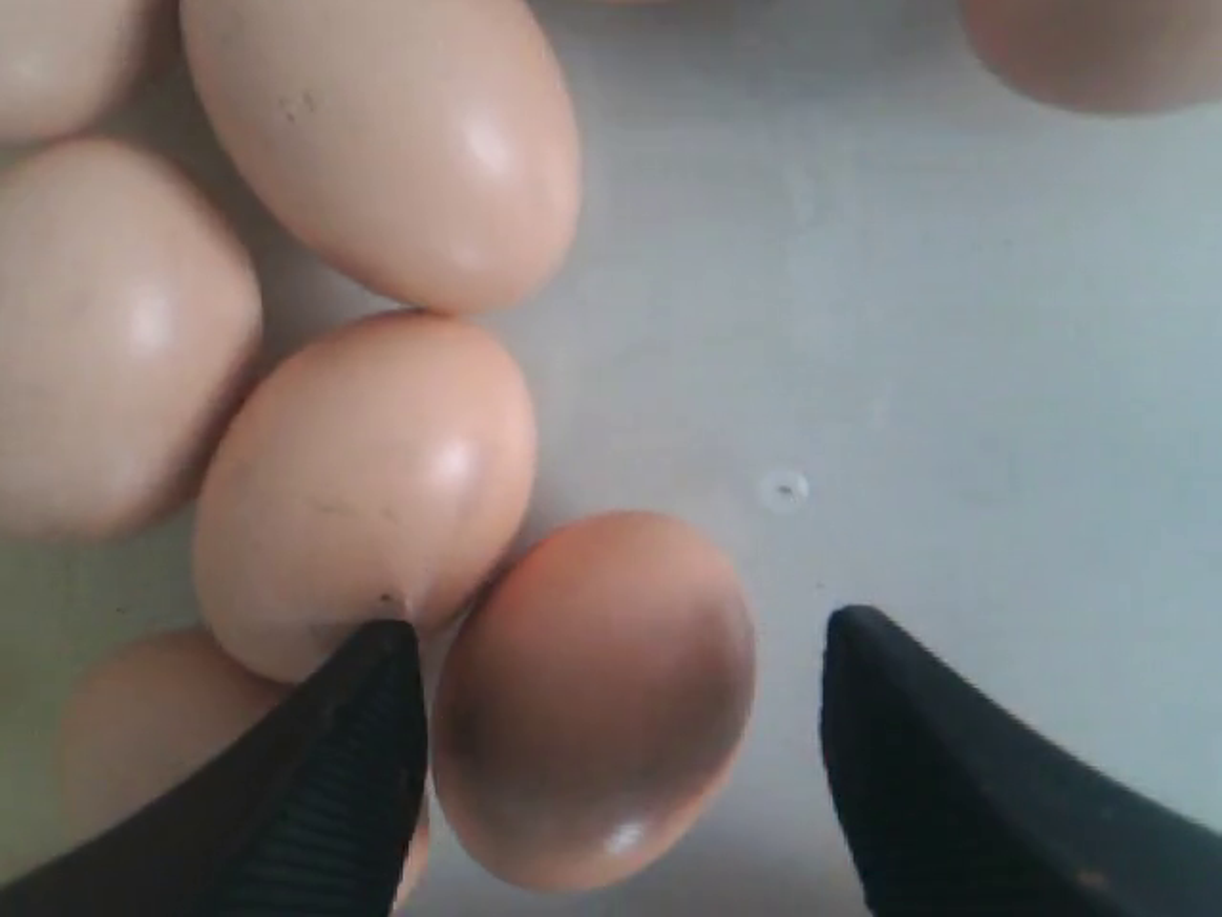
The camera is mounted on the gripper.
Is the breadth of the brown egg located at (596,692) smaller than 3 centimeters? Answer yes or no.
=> No.
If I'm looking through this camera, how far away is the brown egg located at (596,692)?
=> Close to 11.4 centimeters.
